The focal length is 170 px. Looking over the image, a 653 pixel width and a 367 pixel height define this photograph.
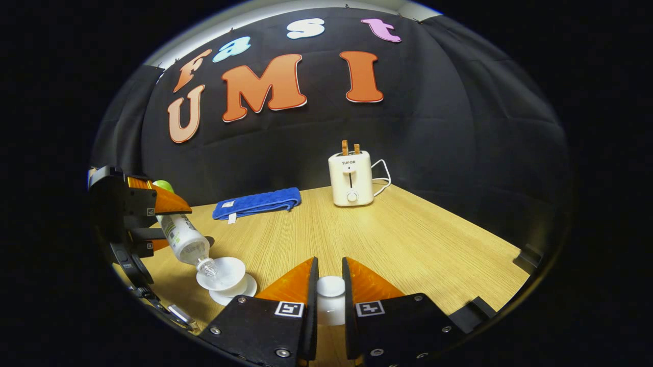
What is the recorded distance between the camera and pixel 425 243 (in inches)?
10.01

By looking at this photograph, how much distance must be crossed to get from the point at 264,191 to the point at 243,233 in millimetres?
377

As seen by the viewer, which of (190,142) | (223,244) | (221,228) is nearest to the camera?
(223,244)

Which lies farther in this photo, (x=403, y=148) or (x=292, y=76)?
(x=403, y=148)

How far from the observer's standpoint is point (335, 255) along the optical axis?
28.3cm

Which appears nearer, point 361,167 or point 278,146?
point 361,167

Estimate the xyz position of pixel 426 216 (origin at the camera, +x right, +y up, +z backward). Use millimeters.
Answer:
(250, -82, -355)

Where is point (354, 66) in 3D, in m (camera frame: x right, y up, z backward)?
(0.128, 0.650, -0.562)

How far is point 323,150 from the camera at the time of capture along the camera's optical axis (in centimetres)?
72.3

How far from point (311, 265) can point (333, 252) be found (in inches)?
7.02

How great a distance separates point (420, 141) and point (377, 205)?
46.6 centimetres

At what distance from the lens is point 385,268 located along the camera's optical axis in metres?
0.220

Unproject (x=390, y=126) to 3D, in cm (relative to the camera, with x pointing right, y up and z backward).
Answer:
(30.6, 33.8, -69.9)

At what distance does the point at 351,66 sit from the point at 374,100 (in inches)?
8.86

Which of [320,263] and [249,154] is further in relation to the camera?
[249,154]

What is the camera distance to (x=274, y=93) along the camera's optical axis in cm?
59.3

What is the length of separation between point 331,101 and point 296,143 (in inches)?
10.80

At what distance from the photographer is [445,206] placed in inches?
25.56

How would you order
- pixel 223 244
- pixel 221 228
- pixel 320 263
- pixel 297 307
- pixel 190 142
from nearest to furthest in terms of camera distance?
1. pixel 297 307
2. pixel 320 263
3. pixel 223 244
4. pixel 221 228
5. pixel 190 142

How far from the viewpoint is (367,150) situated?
742mm

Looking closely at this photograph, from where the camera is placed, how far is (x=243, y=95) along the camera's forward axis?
1.884 feet

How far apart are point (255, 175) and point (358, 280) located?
73.7cm

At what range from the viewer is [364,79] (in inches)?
23.35
